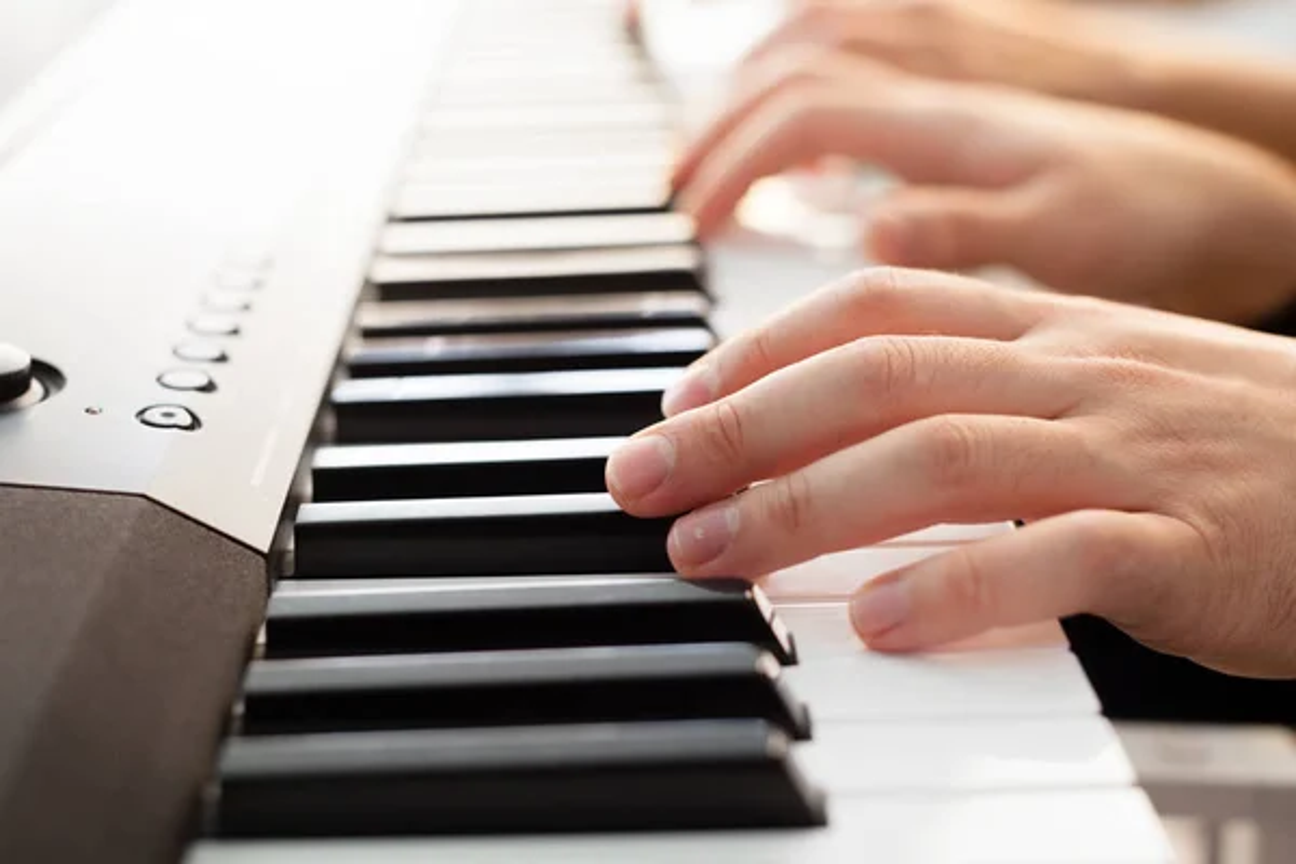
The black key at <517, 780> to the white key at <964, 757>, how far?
In the real scene, the black key at <517, 780> and the white key at <964, 757> are separated by 7.0 cm, point to point.
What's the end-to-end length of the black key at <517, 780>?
The longest side of the black key at <517, 780> is approximately 8.7 cm.
